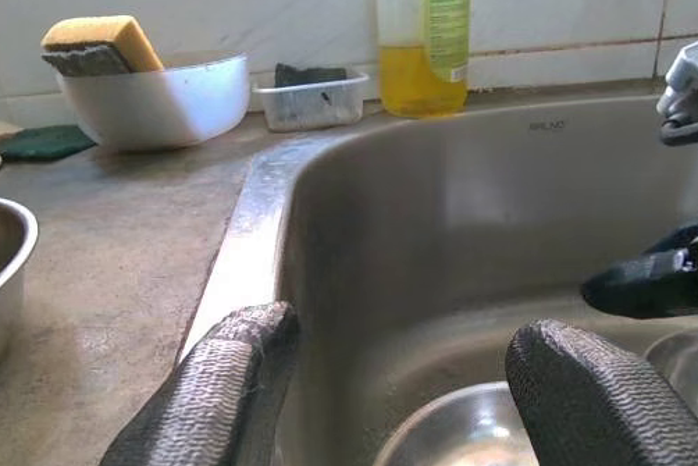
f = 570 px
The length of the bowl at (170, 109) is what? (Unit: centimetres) Looks like 11.7 centimetres.
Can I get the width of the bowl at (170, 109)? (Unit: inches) Close to 2.1 inches.
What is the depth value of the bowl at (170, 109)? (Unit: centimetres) I'd estimate 37.6 centimetres.
